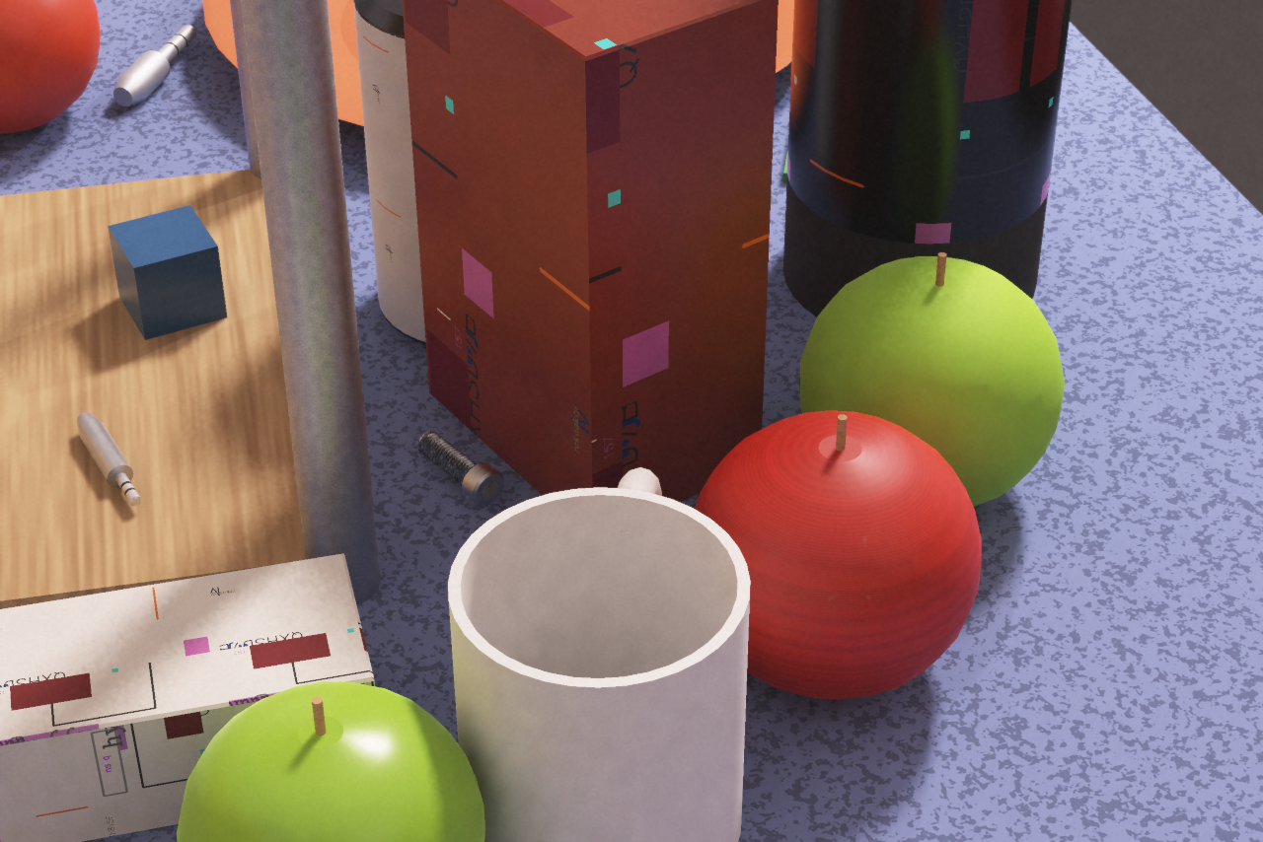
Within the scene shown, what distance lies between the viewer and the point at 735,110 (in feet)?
2.102

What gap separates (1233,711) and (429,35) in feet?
0.962

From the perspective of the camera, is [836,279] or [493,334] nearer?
[493,334]

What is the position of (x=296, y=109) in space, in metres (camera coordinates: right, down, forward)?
(-0.083, -0.077, 0.576)

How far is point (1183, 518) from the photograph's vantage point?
0.706 m

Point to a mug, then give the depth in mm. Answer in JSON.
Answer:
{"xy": [603, 619], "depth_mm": 613}

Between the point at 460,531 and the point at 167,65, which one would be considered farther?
the point at 167,65

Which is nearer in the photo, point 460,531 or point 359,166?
point 460,531

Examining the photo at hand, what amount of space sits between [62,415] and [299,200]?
0.580ft

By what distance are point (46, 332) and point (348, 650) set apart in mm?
222

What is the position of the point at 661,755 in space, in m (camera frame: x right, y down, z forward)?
(0.007, 0.079, 0.550)

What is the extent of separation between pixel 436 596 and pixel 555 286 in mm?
98

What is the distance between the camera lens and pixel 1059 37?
0.733 meters

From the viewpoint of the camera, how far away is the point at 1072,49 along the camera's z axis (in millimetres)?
941

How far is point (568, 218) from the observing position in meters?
0.636

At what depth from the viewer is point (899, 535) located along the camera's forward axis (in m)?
0.601

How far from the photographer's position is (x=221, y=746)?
0.546 metres

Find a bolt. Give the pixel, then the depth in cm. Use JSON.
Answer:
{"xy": [463, 469], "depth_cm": 71.2}

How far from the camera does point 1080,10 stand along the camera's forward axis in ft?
7.577
